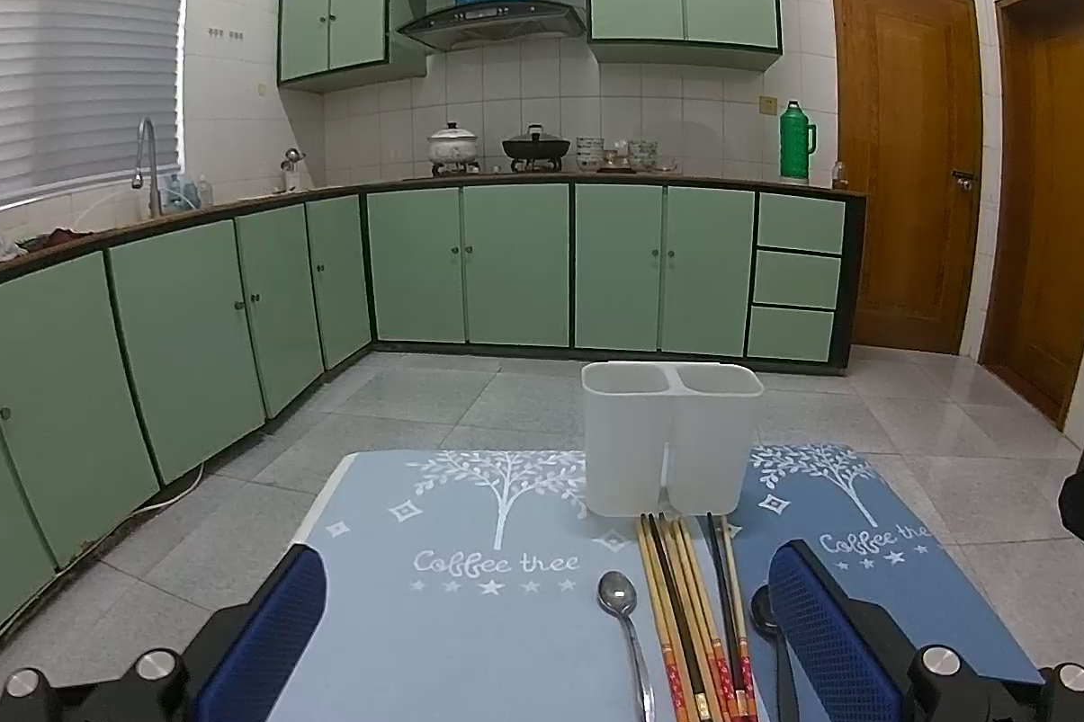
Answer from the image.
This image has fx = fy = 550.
Which way does the dark spoon located at (789, 719) slide in the picture if it's pulled toward the grey spoon located at (614, 590), left or right?
Left.
Would nudging the grey spoon located at (614, 590) leftward in the camera's view give it more room from the dark spoon located at (789, 719)?
Yes.
Moving your eyes downward from the top of the picture, which do you hit first: the dark spoon located at (789, 719) or the grey spoon located at (614, 590)?
The grey spoon.
